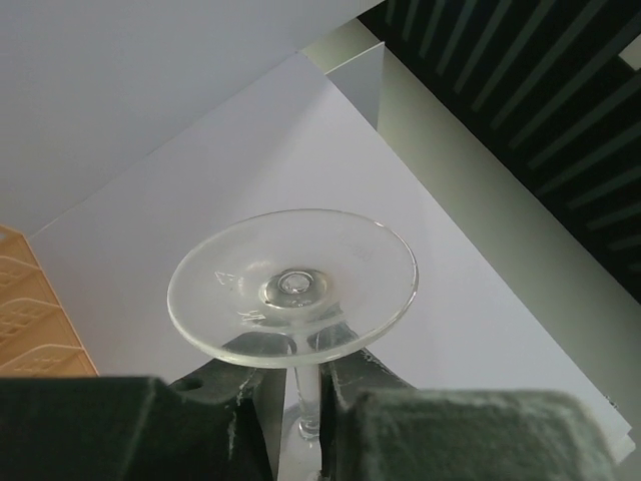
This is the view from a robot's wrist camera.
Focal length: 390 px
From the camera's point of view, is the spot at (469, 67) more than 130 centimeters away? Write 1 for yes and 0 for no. 1
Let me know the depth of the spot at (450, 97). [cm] 223.8 centimeters
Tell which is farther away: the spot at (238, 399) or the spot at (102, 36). the spot at (102, 36)
